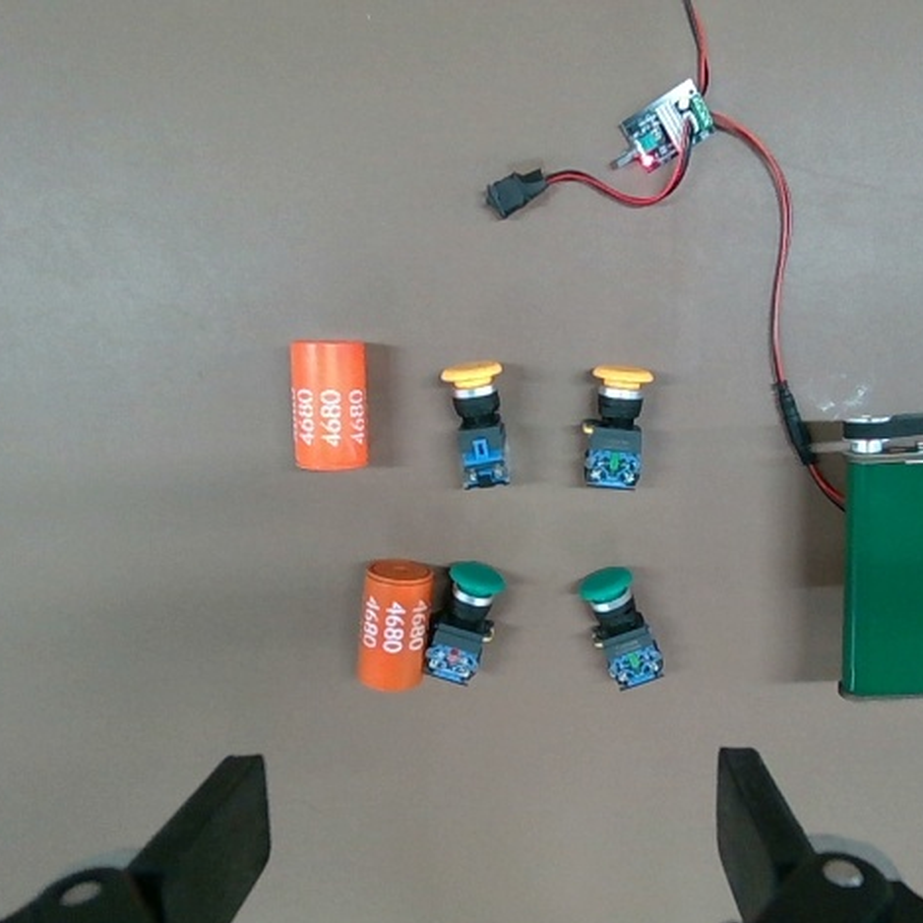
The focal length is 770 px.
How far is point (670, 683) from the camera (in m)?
0.55
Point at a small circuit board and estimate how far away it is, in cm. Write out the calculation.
Pixel: (654, 132)
Opposite edges: (612, 163), (703, 104)
Span in pixels = √((703 − 612)² + (163 − 104)²) = 108 px
True span ≈ 6.5 cm
Depth = focal length × true span / span in pixels = 770 × 6.5 / 108 = 46.3 cm
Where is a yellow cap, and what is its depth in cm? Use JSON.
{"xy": [471, 374], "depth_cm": 47.7}
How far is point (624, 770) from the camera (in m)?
0.57
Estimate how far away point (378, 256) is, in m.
0.50
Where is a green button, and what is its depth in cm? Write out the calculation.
Pixel: (607, 585)
Opposite edges: (582, 597), (630, 573)
Span in pixels = √((630 − 582)² + (597 − 573)²) = 54 px
True span ≈ 3.6 cm
Depth = focal length × true span / span in pixels = 770 × 3.6 / 54 = 51.3 cm
